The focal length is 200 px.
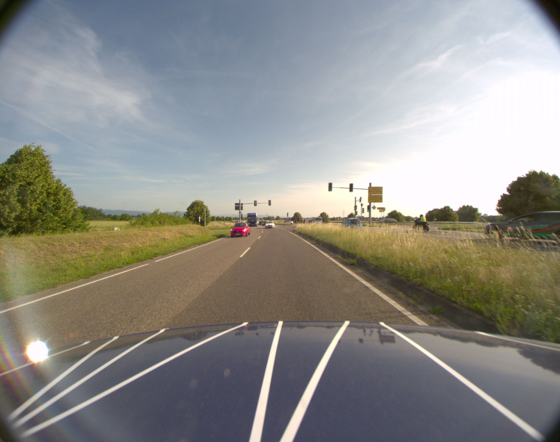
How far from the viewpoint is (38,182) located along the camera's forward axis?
1116cm

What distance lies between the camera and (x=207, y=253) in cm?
1093

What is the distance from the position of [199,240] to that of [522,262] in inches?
693

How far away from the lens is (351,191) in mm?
33092

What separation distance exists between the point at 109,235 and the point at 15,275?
5.47 metres

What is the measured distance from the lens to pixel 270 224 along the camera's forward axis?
39470 millimetres

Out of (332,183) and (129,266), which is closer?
(129,266)

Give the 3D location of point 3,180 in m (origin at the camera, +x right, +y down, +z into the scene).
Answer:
(-15.39, -2.37, 10.91)

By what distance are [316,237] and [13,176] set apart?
18.3m

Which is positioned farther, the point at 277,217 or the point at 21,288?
the point at 277,217

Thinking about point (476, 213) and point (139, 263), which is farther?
point (476, 213)

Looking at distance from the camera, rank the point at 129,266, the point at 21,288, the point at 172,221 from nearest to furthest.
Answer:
the point at 21,288 < the point at 129,266 < the point at 172,221

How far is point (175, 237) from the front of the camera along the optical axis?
49.9 feet

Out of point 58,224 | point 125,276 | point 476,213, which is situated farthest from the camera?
point 476,213

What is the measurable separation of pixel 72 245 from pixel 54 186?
294 inches

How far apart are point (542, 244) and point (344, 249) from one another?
10.4 metres

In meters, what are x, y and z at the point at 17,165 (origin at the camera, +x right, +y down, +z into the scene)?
(-15.44, -3.37, 11.52)

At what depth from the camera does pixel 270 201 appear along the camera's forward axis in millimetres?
50755

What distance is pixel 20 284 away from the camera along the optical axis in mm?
5366

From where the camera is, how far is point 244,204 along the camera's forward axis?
164ft

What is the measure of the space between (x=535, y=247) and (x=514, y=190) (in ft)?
85.4

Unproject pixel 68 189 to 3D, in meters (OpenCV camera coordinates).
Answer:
(-14.05, -2.25, 12.97)

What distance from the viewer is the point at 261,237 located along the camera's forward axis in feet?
64.6
